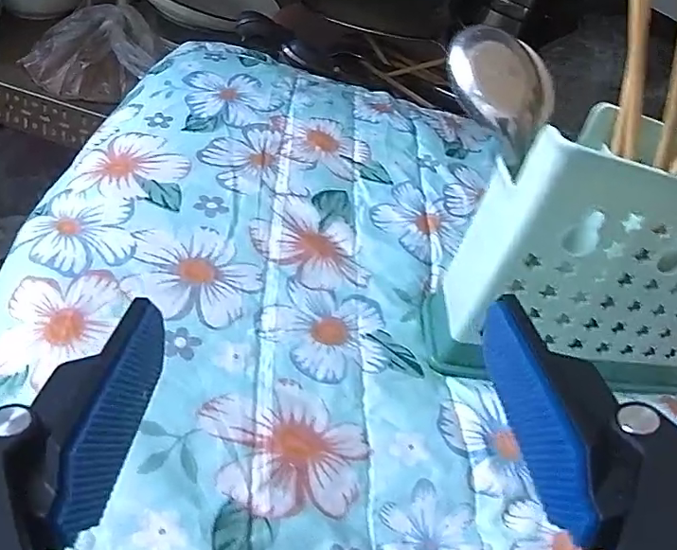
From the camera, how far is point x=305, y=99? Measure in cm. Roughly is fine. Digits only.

43

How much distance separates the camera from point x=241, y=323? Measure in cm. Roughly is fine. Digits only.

27

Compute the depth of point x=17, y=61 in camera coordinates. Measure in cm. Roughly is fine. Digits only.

55

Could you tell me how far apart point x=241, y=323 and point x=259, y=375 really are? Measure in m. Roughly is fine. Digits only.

0.03

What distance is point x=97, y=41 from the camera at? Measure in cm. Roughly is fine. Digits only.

56

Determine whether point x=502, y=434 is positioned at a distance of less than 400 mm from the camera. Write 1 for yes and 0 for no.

1

